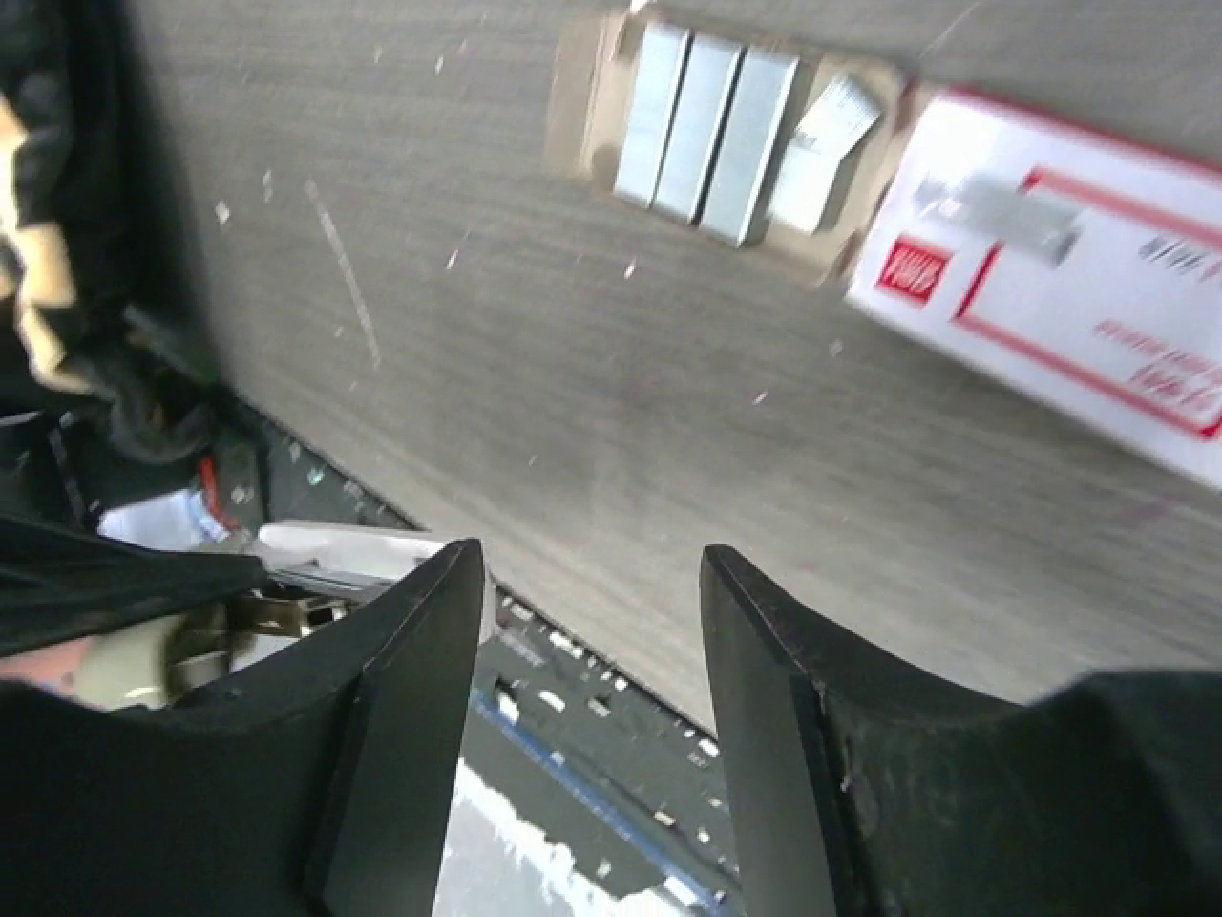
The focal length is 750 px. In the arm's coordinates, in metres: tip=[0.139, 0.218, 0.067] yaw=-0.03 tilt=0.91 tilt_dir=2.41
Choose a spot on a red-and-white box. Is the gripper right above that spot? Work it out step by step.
Red-and-white box: at (1070, 287)
Going straight down, the gripper lands at: (754, 483)
Error right in the image ≈ 0.064 m
Error up in the image ≈ 0.054 m
Image right, in the arm's axes = (cos(yaw), sin(yaw)) = (cos(-0.03), sin(-0.03)) = (1.000, -0.030)
Image up, in the arm's axes = (-sin(yaw), cos(yaw)) = (0.030, 1.000)
Move = error right × image right + error up × image up = 0.064 × (1.000, -0.030) + 0.054 × (0.030, 1.000) = (0.066, 0.052) m
Goal = tip + move = (0.139, 0.218) + (0.066, 0.052) = (0.205, 0.270) m
Distance to move = √(0.066² + 0.052²) = 0.084 m
Lined up (within 0.02 m)? 0.084 ≥ 0.02, so no
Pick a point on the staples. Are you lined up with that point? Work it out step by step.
Staples: at (703, 119)
Going straight down, the gripper lands at: (754, 483)
Error right in the image ≈ -0.012 m
Error up in the image ≈ 0.084 m
Image right, in the arm's axes = (cos(yaw), sin(yaw)) = (cos(-0.03), sin(-0.03)) = (1.000, -0.030)
Image up, in the arm's axes = (-sin(yaw), cos(yaw)) = (0.030, 1.000)
Move = error right × image right + error up × image up = -0.012 × (1.000, -0.030) + 0.084 × (0.030, 1.000) = (-0.009, 0.084) m
Goal = tip + move = (0.139, 0.218) + (-0.009, 0.084) = (0.130, 0.302) m
Distance to move = √((-0.009)² + 0.084²) = 0.084 m
Lined up (within 0.02 m)? 0.084 ≥ 0.02, so no
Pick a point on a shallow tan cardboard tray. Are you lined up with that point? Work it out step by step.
Shallow tan cardboard tray: at (573, 86)
Going straight down, the gripper lands at: (754, 483)
Error right in the image ≈ -0.059 m
Error up in the image ≈ 0.095 m
Image right, in the arm's axes = (cos(yaw), sin(yaw)) = (cos(-0.03), sin(-0.03)) = (1.000, -0.030)
Image up, in the arm's axes = (-sin(yaw), cos(yaw)) = (0.030, 1.000)
Move = error right × image right + error up × image up = -0.059 × (1.000, -0.030) + 0.095 × (0.030, 1.000) = (-0.056, 0.097) m
Goal = tip + move = (0.139, 0.218) + (-0.056, 0.097) = (0.083, 0.315) m
Distance to move = √((-0.056)² + 0.097²) = 0.112 m
Lined up (within 0.02 m)? 0.112 ≥ 0.02, so no
